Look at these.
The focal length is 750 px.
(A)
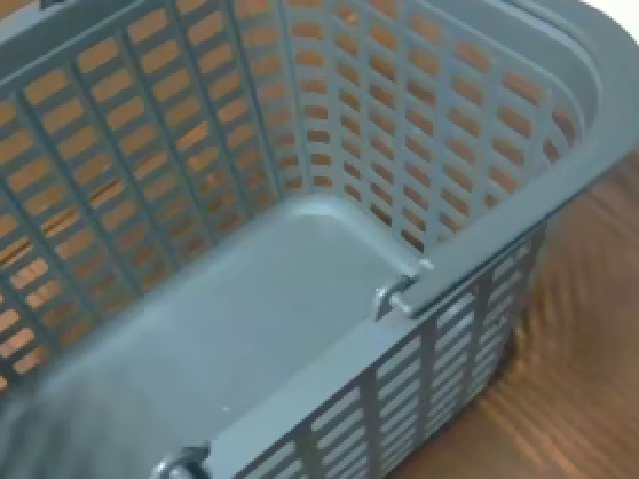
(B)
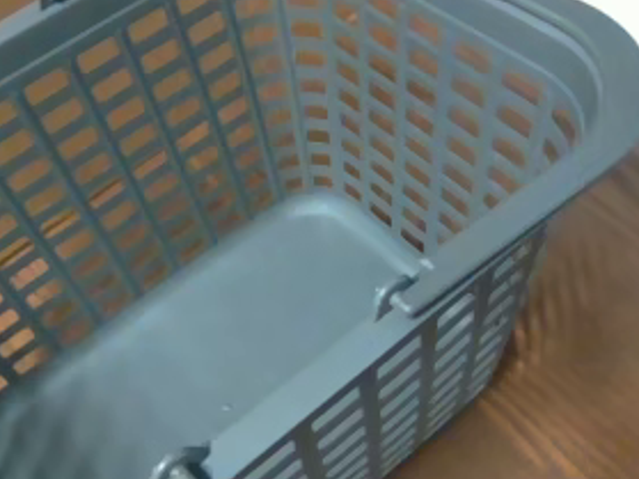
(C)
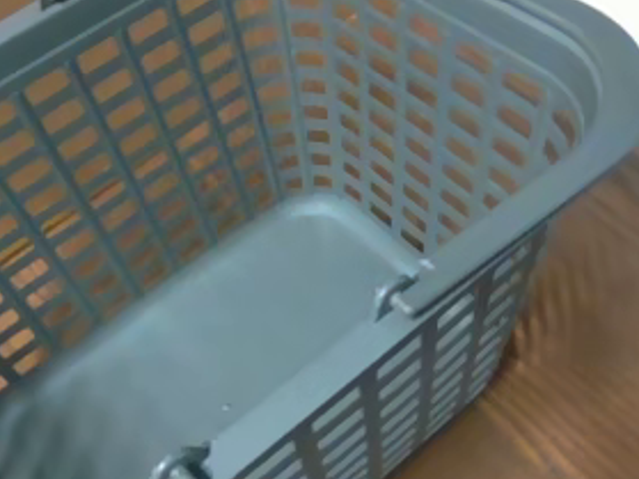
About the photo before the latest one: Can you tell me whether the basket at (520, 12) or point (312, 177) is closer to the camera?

basket at (520, 12)

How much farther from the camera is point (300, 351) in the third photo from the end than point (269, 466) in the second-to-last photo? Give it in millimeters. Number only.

262

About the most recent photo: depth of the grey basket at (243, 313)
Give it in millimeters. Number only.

580

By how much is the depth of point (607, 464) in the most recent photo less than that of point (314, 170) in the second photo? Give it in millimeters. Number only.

111

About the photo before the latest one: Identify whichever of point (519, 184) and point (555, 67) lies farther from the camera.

point (519, 184)

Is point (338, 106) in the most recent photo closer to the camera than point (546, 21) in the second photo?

Nope

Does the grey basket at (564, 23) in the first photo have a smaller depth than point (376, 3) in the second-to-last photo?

Yep

